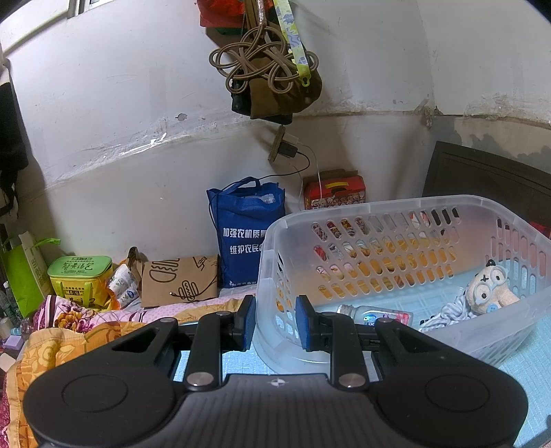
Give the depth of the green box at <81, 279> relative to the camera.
about 73.5 cm
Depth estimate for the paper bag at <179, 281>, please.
about 92.3 cm
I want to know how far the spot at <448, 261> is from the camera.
about 27.8 cm
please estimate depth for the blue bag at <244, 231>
about 86.7 cm
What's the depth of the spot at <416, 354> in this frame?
about 6.5 cm
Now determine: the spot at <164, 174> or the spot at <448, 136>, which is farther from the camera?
the spot at <448, 136>
